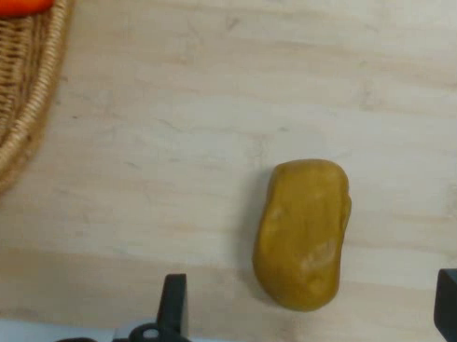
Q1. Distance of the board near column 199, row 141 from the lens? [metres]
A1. ~0.391m

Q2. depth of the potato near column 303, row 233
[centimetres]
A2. ~32.8cm

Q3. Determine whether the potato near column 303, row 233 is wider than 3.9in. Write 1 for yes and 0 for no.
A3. 0

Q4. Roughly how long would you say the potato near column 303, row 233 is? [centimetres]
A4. ~9.2cm

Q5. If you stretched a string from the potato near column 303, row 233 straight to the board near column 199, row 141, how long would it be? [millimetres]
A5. ~109mm

